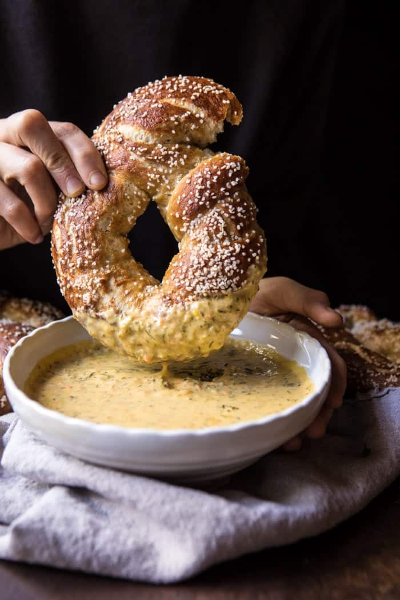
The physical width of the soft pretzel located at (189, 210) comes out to 11.7 centimetres.
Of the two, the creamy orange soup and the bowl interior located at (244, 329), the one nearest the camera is the creamy orange soup.
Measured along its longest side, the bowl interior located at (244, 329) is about 18.7 centimetres.
